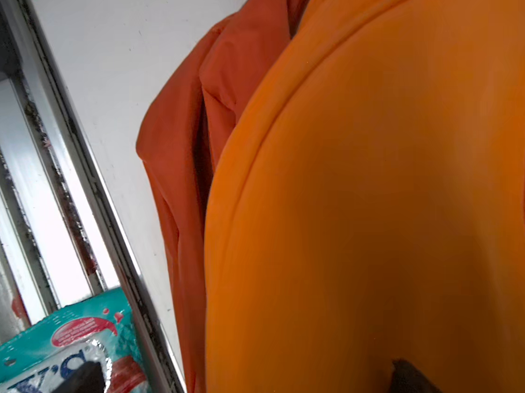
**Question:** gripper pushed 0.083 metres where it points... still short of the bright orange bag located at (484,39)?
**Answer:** No

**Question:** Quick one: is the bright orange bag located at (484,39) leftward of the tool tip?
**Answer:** No

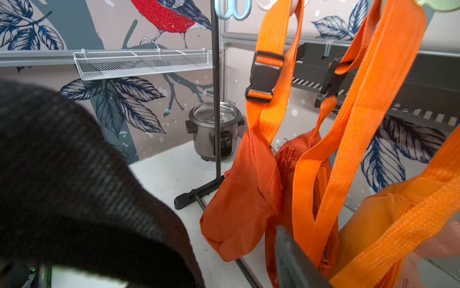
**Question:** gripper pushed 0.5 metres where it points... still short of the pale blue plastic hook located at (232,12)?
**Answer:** No

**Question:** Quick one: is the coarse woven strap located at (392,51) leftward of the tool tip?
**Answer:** No

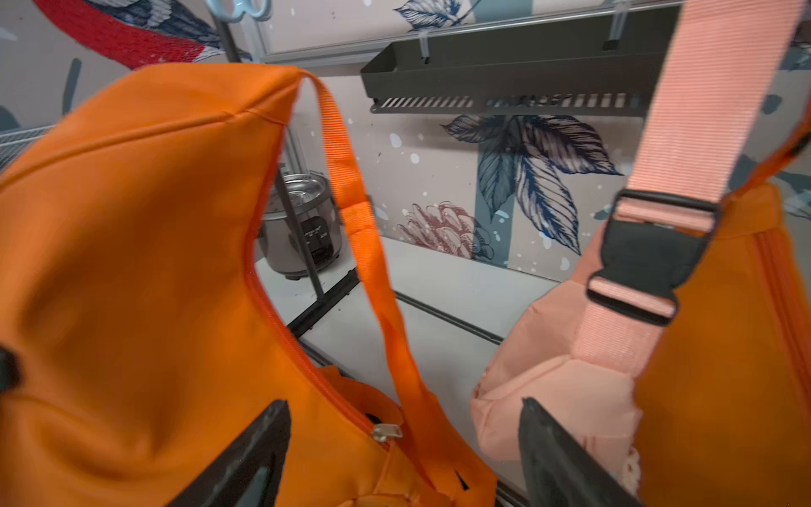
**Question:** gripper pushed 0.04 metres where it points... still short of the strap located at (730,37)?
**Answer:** Yes

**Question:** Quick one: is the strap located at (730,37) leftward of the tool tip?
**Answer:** No

